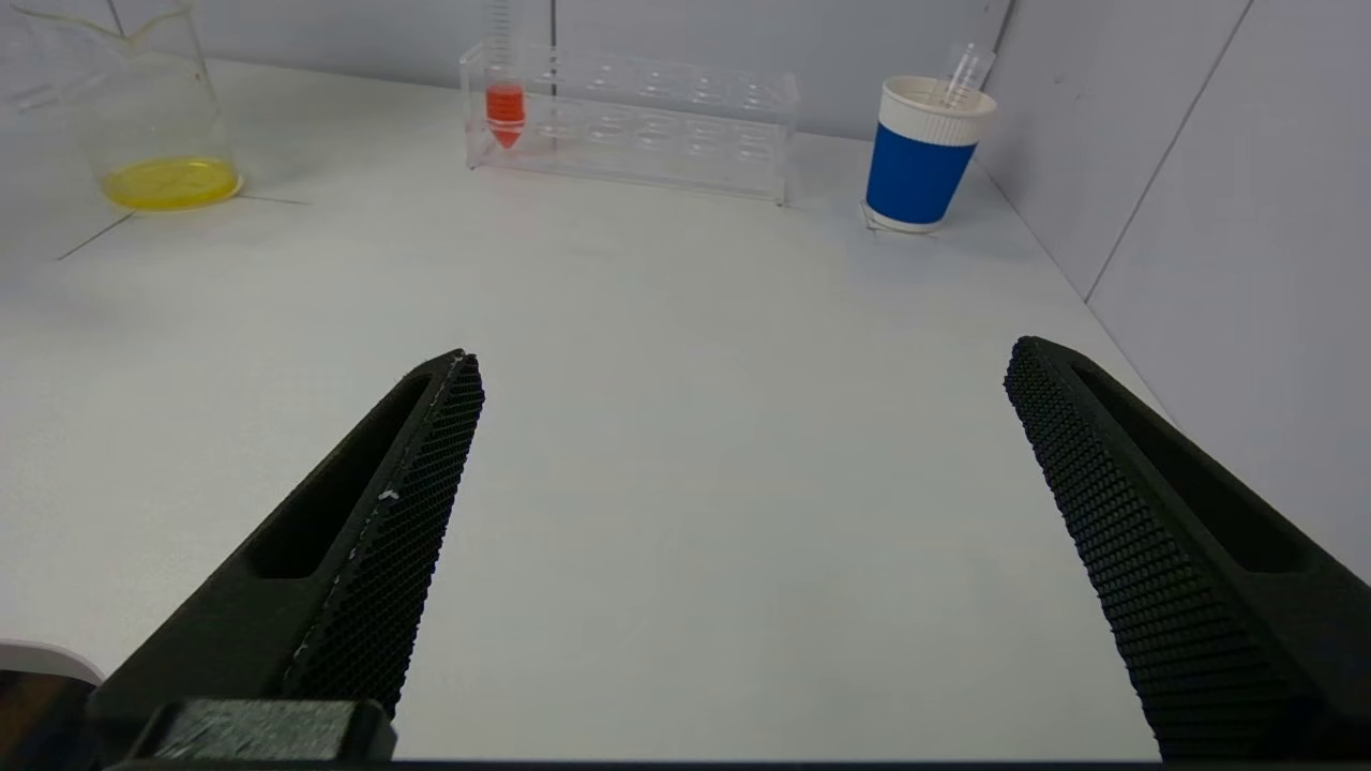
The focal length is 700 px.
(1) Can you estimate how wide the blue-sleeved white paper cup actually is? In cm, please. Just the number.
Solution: 6.3
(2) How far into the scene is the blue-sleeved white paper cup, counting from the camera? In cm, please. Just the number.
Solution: 45.2
